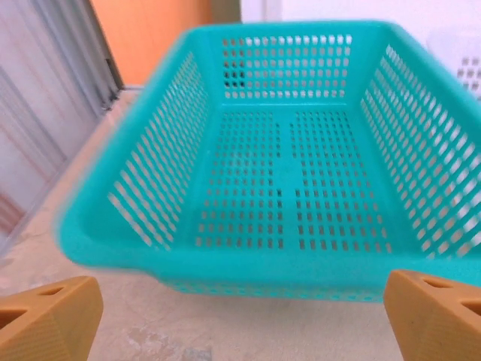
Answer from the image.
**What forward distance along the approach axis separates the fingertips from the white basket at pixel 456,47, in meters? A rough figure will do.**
0.29 metres

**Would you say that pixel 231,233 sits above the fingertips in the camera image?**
yes

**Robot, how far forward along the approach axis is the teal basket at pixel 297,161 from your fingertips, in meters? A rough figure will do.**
0.24 metres

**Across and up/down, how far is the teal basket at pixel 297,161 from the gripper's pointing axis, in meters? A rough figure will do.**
right by 0.07 metres and down by 0.06 metres

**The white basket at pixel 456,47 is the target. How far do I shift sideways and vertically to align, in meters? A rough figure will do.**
right by 0.24 metres and up by 0.06 metres

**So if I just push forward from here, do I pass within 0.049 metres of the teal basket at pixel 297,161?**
no

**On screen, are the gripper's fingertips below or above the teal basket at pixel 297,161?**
below

